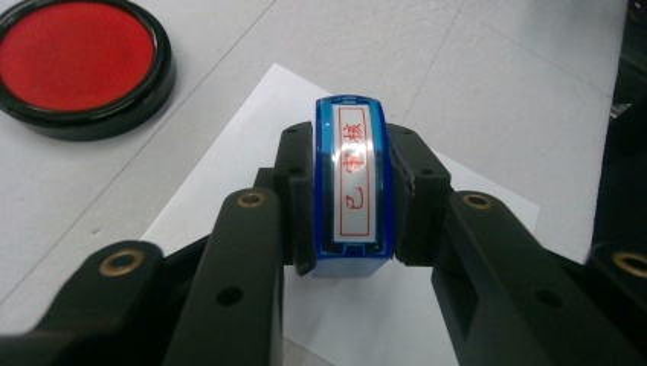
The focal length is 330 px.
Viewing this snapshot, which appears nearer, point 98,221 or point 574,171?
point 98,221

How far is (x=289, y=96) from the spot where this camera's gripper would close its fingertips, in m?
0.066

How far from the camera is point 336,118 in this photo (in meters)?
0.085

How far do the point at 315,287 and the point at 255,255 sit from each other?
74mm

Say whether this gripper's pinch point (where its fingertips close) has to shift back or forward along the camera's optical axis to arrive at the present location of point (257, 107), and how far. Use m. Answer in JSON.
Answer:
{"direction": "forward", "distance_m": 0.045}

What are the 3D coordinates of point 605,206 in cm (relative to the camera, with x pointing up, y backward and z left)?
(-1.2, -17.4, -14.9)

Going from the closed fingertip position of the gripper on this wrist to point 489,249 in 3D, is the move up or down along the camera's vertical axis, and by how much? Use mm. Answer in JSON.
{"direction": "down", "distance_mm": 17}

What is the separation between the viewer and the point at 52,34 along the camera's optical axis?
0.135m

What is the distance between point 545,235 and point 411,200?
11.6 cm

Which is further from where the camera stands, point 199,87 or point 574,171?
point 574,171

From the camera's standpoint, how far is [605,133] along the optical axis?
189 millimetres

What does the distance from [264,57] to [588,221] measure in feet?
0.593

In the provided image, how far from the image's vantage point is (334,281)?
0.131 metres

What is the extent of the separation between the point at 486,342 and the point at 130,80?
14.9 centimetres

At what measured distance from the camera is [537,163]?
0.171m

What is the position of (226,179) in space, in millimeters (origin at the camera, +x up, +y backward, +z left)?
(2, -138, 40)

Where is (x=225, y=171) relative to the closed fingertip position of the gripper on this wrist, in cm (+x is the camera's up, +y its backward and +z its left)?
(0.0, -3.2, 4.6)

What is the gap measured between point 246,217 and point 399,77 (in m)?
0.134

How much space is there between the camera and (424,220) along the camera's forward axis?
0.082 m

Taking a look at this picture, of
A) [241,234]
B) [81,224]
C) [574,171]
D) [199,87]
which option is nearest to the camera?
[241,234]

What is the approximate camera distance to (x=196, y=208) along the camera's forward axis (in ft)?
0.432

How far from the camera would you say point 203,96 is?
15.0 cm

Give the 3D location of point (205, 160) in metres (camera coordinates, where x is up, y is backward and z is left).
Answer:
(0.009, -0.139, 0.050)

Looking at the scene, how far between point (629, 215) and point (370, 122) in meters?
0.176

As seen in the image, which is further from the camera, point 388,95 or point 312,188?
point 388,95

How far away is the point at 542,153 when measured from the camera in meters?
0.174

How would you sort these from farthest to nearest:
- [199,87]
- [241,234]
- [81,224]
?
1. [199,87]
2. [81,224]
3. [241,234]
